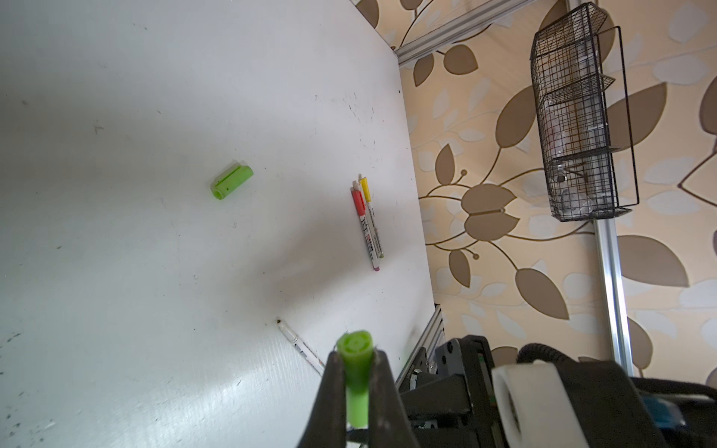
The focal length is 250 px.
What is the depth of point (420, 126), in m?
0.75
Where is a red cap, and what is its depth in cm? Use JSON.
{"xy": [354, 193], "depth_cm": 40.8}
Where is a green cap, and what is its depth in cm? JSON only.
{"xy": [242, 173], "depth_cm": 23.2}
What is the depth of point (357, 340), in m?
0.09
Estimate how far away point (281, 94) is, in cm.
30.0
